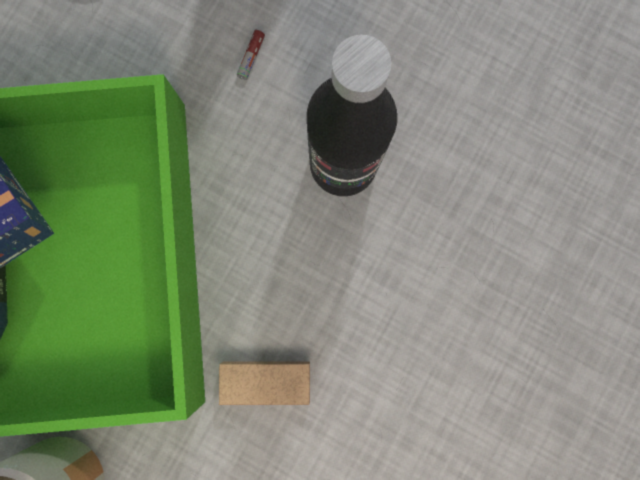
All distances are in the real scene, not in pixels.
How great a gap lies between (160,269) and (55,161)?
0.438ft

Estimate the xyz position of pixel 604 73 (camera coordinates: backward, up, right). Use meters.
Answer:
(-0.548, 0.149, 0.254)

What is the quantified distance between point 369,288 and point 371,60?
0.257m

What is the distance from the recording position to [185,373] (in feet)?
1.495

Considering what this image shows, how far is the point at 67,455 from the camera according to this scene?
476mm

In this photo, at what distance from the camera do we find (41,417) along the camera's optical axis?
467 mm

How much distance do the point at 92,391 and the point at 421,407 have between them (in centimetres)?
27.9

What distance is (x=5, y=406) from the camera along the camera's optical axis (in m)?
0.518

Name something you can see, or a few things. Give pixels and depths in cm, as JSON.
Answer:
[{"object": "battery", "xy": [250, 54], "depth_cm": 53.9}, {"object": "box", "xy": [264, 383], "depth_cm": 50.1}]

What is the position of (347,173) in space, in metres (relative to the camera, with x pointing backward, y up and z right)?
(-0.437, 0.047, 0.020)

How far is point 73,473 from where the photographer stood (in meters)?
0.462

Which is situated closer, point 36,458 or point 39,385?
point 36,458

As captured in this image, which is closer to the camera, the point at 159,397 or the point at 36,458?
the point at 36,458

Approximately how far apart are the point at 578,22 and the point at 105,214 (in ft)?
1.490

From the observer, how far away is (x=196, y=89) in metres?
0.546

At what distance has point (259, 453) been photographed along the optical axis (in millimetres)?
517

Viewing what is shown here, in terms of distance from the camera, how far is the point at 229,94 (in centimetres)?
54.6

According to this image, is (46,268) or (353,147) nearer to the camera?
(353,147)
